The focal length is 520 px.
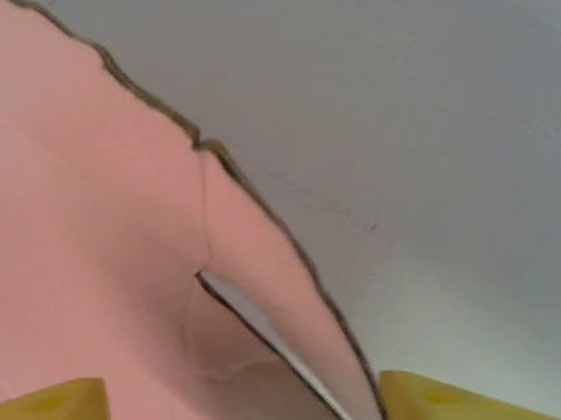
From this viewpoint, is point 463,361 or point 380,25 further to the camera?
point 380,25

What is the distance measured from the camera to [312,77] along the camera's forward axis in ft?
0.720

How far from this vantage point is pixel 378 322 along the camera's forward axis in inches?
7.72

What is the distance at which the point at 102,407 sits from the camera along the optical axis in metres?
0.088

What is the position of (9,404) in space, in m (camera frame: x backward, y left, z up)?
(-0.076, 0.042, -0.030)

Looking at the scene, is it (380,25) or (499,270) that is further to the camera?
(380,25)

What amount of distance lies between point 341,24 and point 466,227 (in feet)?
0.326

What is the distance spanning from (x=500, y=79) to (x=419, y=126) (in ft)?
0.119

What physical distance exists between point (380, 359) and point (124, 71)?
16.5 centimetres

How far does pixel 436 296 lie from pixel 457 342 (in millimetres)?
17

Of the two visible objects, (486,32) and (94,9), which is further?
(94,9)

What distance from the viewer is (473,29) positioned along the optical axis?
215 millimetres

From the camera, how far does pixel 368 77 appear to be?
216mm

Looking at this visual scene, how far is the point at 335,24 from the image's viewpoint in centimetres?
22.3

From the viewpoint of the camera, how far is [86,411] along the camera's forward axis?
79 mm

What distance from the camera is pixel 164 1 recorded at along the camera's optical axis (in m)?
0.237

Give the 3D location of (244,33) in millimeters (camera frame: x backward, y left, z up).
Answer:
(-228, 16, 79)
